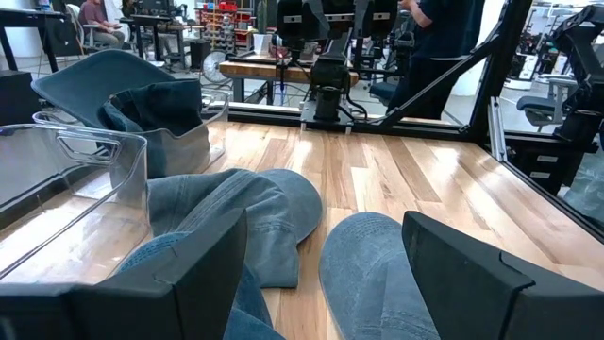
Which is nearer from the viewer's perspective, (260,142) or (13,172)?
(13,172)

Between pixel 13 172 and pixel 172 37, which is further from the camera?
pixel 172 37

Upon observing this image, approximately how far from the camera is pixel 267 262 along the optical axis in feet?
1.015

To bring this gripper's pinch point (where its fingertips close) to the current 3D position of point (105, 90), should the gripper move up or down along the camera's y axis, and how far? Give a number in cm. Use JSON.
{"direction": "up", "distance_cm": 13.7}

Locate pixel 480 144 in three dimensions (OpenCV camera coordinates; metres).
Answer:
(0.438, -0.071, 0.754)

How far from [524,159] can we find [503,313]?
895 mm

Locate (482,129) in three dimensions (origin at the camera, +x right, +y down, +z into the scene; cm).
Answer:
(43.8, -10.5, 74.5)

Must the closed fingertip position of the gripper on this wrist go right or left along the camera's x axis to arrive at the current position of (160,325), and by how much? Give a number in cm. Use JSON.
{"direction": "left", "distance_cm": 3.5}

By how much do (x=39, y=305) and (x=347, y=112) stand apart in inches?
30.37

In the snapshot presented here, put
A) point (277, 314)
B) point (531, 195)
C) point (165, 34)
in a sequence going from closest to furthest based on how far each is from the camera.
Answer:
point (277, 314)
point (531, 195)
point (165, 34)

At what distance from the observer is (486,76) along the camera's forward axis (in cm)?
70.4

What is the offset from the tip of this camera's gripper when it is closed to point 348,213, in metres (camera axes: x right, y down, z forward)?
(0.053, 0.039, 0.325)

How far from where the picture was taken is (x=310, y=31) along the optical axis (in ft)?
1.624

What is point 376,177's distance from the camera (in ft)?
1.791

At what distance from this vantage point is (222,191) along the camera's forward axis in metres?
0.360

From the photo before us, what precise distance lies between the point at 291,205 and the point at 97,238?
0.226 meters

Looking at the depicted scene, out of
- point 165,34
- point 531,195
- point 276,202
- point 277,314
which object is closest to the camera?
point 277,314

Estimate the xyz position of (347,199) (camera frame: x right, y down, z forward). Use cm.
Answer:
(6.6, 4.2, 46.9)

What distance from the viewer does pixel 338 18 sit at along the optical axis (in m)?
0.505

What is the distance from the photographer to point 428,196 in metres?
0.493

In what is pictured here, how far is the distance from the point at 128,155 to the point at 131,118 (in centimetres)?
11.7

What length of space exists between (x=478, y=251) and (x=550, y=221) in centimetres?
49.8

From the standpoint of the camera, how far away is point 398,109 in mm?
763

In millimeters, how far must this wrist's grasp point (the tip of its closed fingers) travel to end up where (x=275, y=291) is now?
218

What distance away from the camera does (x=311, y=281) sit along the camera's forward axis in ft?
1.034

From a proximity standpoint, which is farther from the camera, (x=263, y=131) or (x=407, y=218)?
(x=263, y=131)

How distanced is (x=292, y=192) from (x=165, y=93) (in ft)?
0.834
